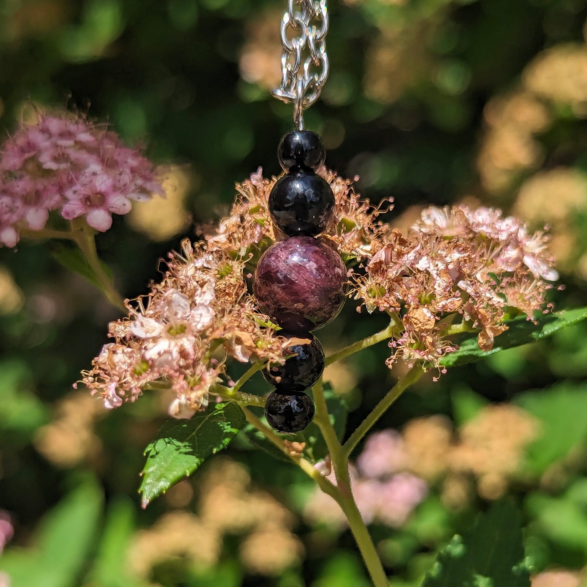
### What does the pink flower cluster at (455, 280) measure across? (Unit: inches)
Best guess: 0.9 inches.

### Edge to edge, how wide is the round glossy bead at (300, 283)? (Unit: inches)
Around 0.4 inches across.

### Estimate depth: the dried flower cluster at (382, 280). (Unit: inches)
I'd say 3.9 inches.

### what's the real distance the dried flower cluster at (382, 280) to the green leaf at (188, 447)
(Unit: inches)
Around 1.2 inches, point to point.

